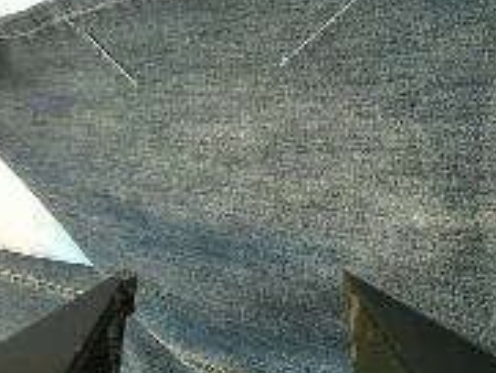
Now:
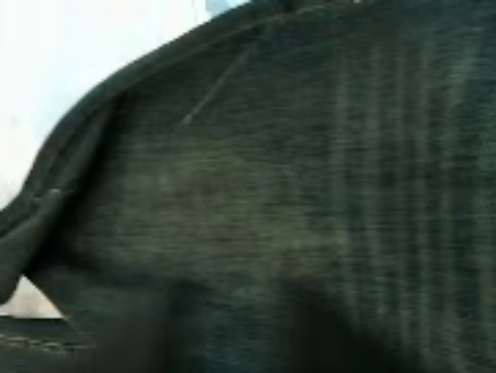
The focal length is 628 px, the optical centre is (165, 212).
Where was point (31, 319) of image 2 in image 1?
[57, 264]
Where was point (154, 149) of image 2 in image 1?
[232, 93]
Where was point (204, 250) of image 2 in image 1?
[283, 216]
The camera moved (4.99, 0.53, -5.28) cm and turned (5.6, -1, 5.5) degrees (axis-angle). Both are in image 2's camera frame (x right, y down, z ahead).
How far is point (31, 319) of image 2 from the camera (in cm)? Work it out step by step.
Match in image 1: (57, 264)
Lens distortion: small
Without the rotation = (57, 264) rotated by (-5.6, 1, -5.5) degrees = (75, 336)
Shift in x = 75 − 31 = 44 px
Pixels from centre = 75 − 165 = -90 px
Depth = (focal length × move right − pixels from centre × move ahead) ÷ shift = (628 × 4.99 − (-90) × (-5.28)) ÷ 44 = (3133.72 − 475.2) ÷ 44 = 2658.52 ÷ 44 = 60.4 cm
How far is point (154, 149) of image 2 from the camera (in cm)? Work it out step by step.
Match in image 1: (232, 93)
Lens distortion: small
Without the rotation = (232, 93) rotated by (-5.6, 1, -5.5) degrees = (233, 149)
Shift in x = 233 − 154 = 79 px
Pixels from centre = 233 − 165 = 68 px
Depth = (focal length × move right − pixels from centre × move ahead) ÷ shift = (628 × 4.99 − 68 × (-5.28)) ÷ 79 = (3133.72 − (-359.04)) ÷ 79 = 3492.76 ÷ 79 = 44.2 cm
